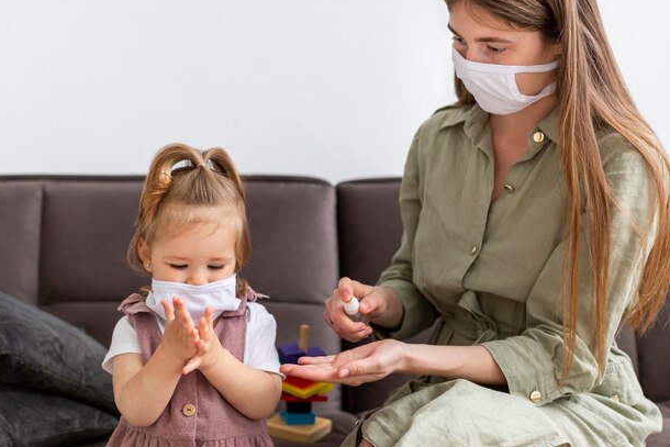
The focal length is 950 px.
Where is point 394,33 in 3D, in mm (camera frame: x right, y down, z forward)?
(169, -537, 2683)

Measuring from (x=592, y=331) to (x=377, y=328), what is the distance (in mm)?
485

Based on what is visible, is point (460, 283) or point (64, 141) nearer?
point (460, 283)

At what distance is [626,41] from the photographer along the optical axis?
8.99 ft

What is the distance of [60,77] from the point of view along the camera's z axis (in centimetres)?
264

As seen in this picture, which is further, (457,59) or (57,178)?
(57,178)

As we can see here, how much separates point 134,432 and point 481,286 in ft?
2.25

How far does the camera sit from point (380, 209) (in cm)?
243

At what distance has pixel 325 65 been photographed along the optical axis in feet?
8.79

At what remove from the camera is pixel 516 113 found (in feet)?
6.03

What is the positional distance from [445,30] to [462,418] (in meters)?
1.47

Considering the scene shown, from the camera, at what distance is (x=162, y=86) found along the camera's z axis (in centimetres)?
265

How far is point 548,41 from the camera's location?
170 centimetres

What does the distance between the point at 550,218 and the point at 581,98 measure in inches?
8.7

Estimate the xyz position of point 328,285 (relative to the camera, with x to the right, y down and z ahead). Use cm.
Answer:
(-2, 16, 241)

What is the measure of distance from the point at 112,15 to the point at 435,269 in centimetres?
128

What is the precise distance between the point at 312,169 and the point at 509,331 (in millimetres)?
1063

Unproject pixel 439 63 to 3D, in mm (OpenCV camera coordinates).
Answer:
(300, -458, 2714)

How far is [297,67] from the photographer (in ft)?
8.77

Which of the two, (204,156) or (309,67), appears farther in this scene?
(309,67)

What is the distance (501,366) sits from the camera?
1.63m
